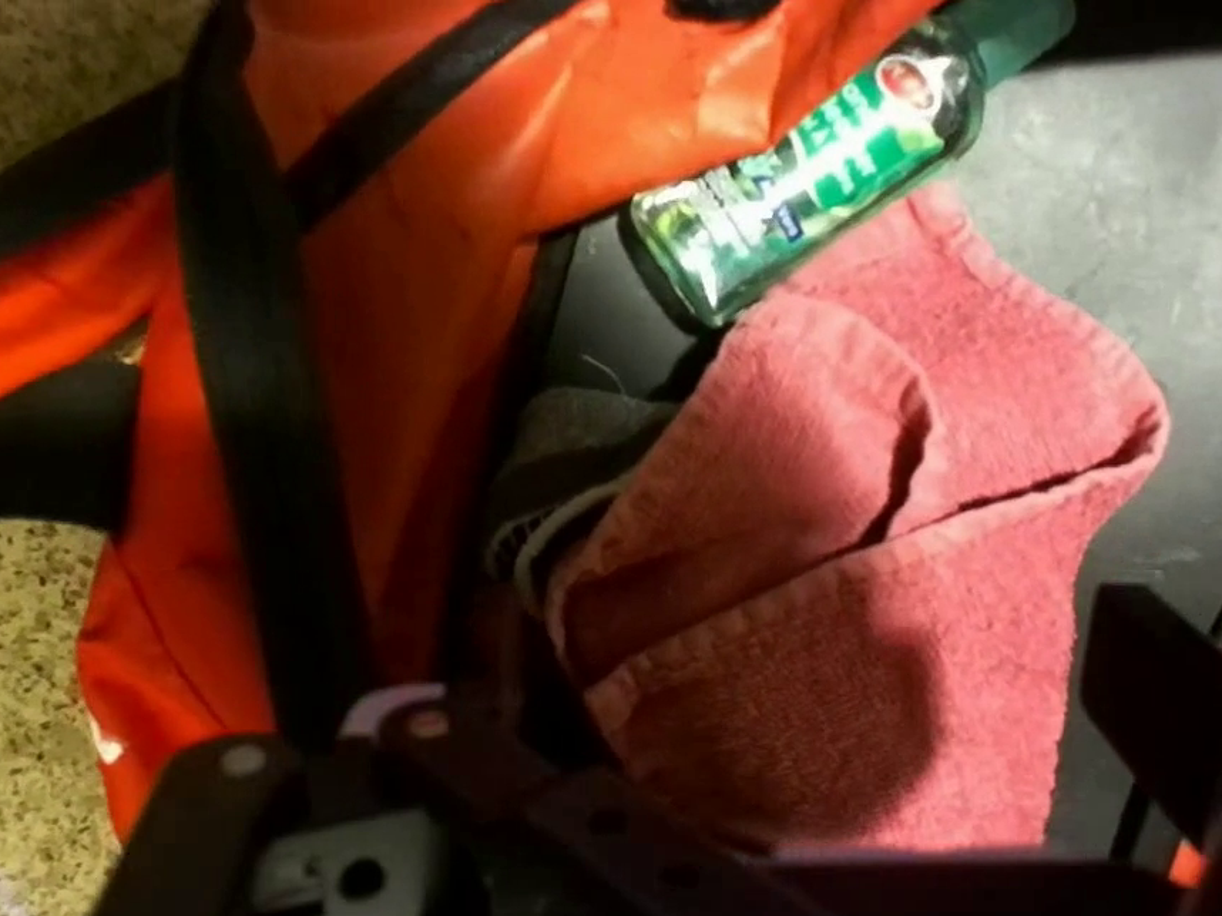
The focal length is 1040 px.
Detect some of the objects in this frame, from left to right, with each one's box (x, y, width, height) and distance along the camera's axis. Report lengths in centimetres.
- pink washcloth: [545, 187, 621, 662], 24.0 cm
- green bottle: [628, 0, 446, 326], 25.7 cm

